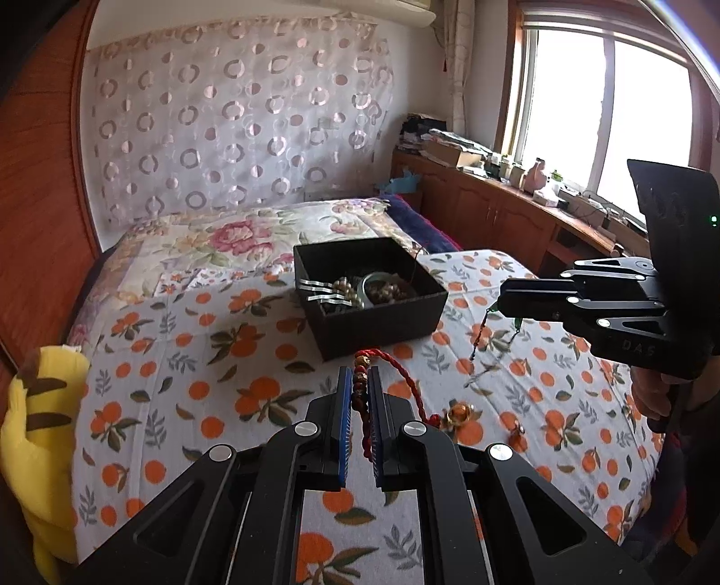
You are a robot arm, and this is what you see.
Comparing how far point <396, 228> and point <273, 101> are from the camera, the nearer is point <396, 228>.
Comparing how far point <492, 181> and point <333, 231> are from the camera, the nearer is point <333, 231>.
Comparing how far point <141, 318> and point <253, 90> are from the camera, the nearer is point <141, 318>.
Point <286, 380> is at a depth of 23 centimeters.
